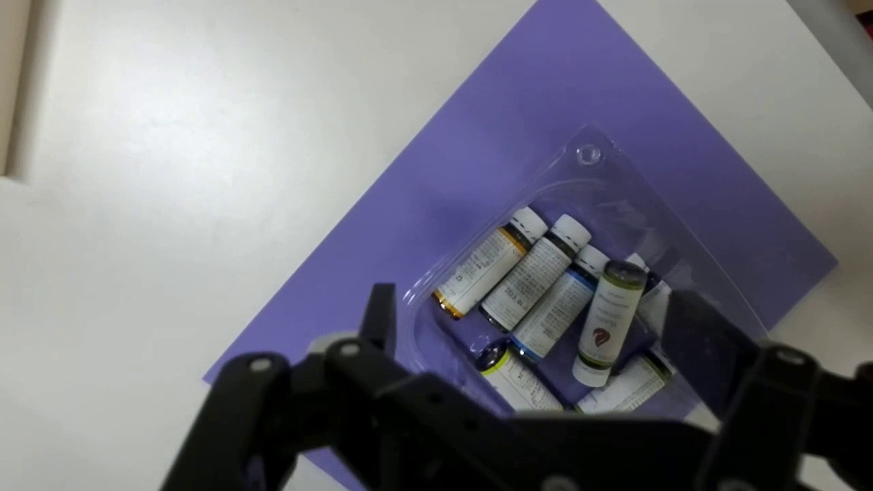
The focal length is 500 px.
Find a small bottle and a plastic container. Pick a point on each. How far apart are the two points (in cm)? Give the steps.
Small bottle: at (513, 297), depth ≈ 29.4 cm
Plastic container: at (586, 185), depth ≈ 31.0 cm
Offset in the image plane ≈ 8.3 cm
Depth offset = 31.0 − 29.4 = 1.6 cm
Total distance = √(offset in the image plane² + depth offset²) = √(8.3² + 1.6²) = 8.5 cm
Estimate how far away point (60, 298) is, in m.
0.303
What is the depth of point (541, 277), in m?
0.293
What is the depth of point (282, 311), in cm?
31.0
